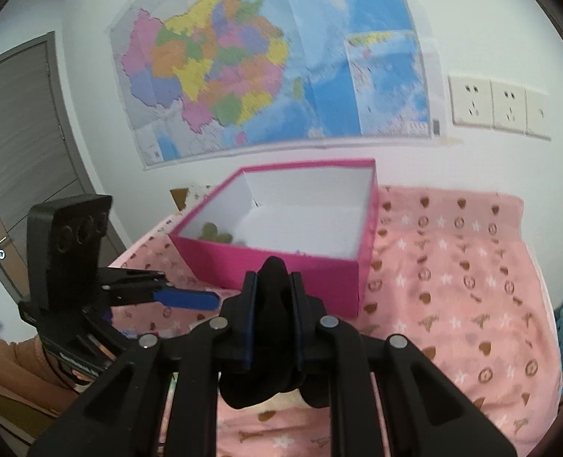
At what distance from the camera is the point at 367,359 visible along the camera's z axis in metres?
0.063

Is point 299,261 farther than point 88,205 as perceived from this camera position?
Yes

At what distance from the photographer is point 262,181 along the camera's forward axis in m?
0.494

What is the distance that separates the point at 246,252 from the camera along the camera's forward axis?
26.4cm

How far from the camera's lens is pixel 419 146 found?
33.7 centimetres

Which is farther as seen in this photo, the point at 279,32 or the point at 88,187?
the point at 88,187

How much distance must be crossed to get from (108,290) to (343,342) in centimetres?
18.6

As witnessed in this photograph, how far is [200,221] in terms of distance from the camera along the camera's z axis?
399 millimetres

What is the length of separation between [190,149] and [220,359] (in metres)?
0.639

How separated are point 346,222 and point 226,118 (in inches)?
13.99

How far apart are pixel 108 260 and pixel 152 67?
131.5 centimetres

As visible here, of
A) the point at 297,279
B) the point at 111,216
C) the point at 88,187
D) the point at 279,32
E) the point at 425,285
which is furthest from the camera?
the point at 111,216

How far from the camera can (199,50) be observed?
1.287ft

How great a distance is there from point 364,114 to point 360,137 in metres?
0.046

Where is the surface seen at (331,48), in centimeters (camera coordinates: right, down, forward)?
(8.9, -30.9, 29.9)

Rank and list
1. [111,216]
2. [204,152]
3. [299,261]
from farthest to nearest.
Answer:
[111,216]
[204,152]
[299,261]

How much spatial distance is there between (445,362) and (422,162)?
33.0 cm

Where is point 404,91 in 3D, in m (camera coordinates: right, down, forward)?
(0.209, -0.225, 0.292)

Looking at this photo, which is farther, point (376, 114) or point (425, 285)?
point (376, 114)

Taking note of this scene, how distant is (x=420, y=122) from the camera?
310 millimetres

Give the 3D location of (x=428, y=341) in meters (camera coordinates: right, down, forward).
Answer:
(0.168, 0.130, 0.199)

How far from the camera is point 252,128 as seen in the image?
47.0 cm

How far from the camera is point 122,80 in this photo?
542mm
